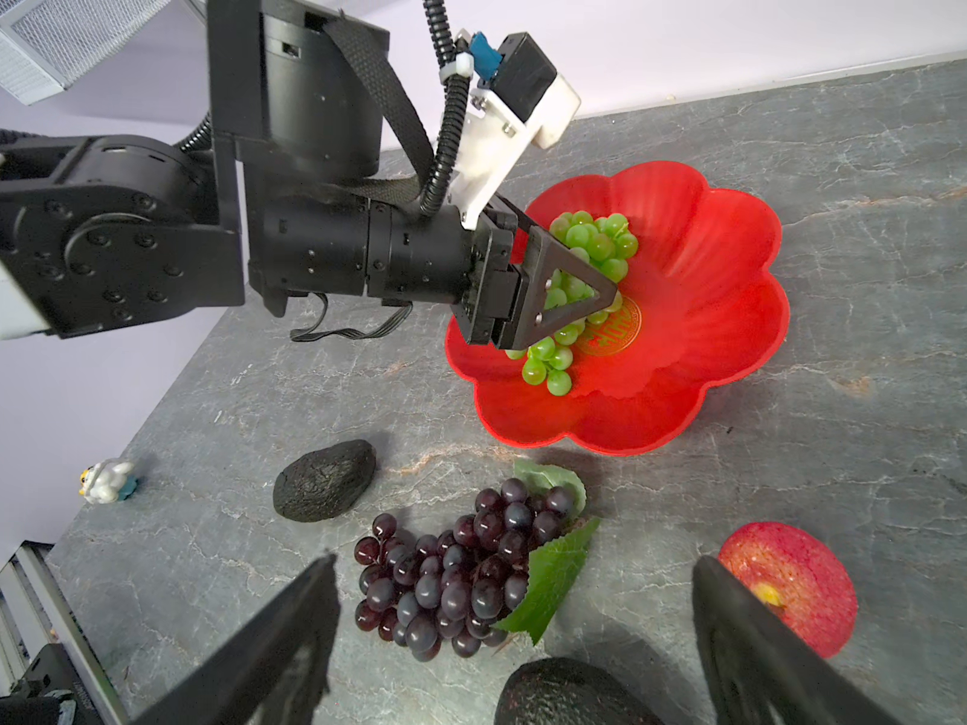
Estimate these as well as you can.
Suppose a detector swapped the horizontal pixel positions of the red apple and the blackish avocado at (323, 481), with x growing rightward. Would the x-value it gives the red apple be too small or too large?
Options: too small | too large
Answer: too small
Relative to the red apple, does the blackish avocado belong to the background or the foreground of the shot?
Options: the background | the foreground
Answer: the background
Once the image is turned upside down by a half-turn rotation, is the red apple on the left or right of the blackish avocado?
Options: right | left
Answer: left
